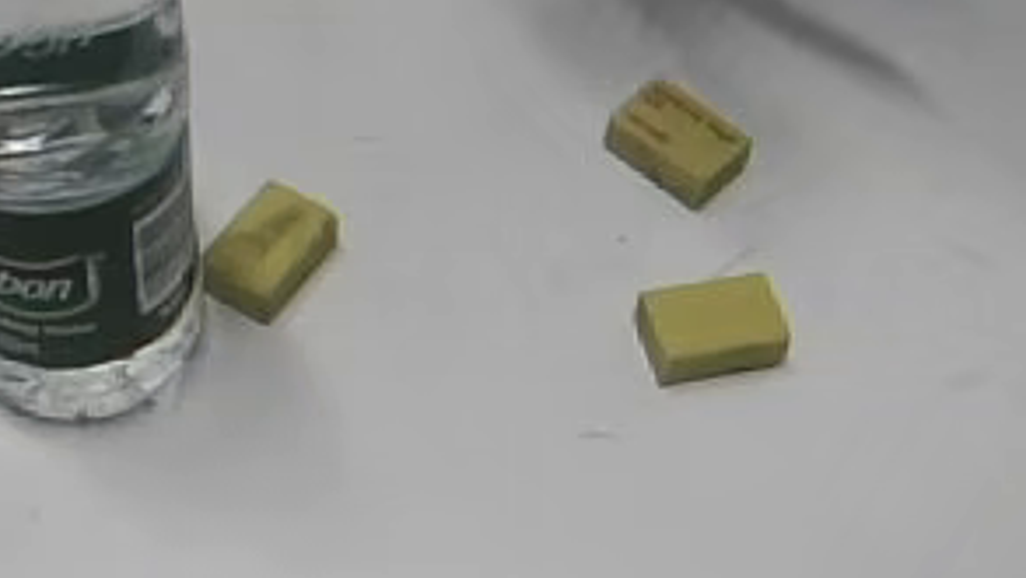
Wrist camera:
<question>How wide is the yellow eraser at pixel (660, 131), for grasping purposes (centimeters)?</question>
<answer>Around 2.3 centimeters, I'd say.</answer>
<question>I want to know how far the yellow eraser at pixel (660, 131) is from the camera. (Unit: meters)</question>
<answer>0.437 meters or so.</answer>
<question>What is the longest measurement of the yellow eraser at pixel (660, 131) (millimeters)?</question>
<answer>It measures roughly 33 millimeters.</answer>
